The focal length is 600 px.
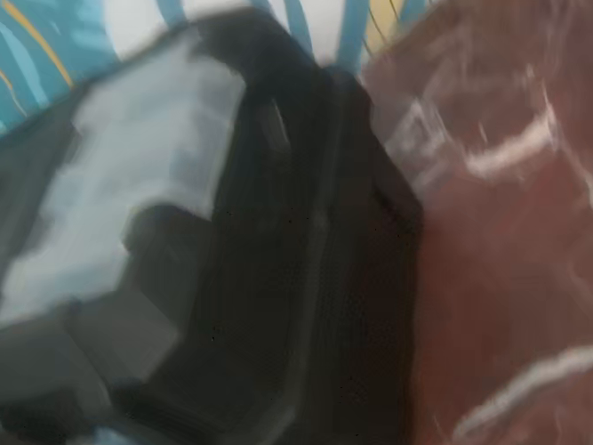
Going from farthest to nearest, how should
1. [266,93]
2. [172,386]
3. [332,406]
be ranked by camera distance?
[266,93] → [332,406] → [172,386]

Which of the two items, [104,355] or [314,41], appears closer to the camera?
[104,355]

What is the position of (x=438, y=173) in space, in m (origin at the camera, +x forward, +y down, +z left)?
(0.414, -0.031, -0.102)

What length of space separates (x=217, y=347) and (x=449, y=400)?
154 millimetres

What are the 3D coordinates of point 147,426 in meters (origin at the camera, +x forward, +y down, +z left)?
(0.230, 0.071, 0.053)

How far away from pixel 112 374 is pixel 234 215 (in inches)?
2.74

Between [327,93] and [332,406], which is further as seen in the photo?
[327,93]

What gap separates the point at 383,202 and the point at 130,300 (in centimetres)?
17.2

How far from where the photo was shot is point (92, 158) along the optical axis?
0.30 meters

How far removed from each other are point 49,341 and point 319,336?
0.10 m

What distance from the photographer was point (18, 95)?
53.7cm

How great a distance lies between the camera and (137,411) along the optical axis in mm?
228

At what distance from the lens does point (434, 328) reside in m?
0.35

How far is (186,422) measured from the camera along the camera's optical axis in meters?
0.24

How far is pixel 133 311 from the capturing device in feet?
0.73

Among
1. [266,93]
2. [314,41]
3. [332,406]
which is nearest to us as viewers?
[332,406]

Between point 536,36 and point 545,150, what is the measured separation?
10.2 centimetres

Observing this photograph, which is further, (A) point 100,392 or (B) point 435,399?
(B) point 435,399

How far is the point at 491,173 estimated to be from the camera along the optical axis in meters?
0.38

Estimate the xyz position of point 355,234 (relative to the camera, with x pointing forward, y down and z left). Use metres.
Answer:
(0.297, 0.006, -0.031)

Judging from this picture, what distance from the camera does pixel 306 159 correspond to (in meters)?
0.29

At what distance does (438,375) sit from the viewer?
1.085ft
